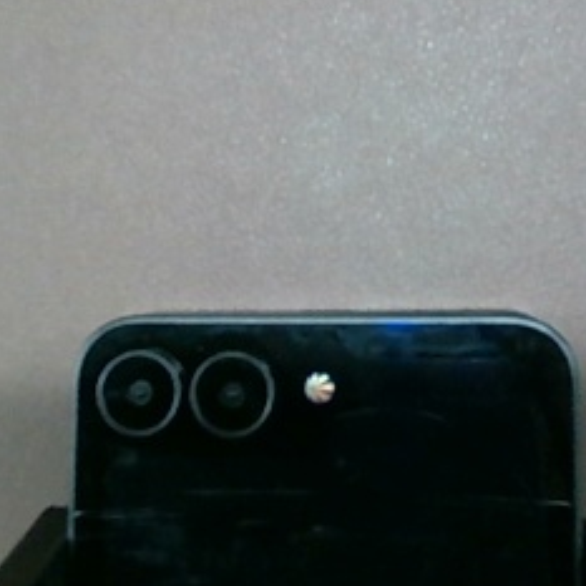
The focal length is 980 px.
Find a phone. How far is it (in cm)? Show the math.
Pixel: (328, 531)
Edge pixels: (71, 540), (579, 540)
Size in pixels = 579 - 71 = 508 px
Real size ~ 6.7 cm
Distance from the camera = focal length * real size / size in pixels = 980 * 6.7 / 508 = 12.9 cm
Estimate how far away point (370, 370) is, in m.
0.130
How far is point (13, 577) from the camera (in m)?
0.131
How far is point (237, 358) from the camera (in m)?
0.130
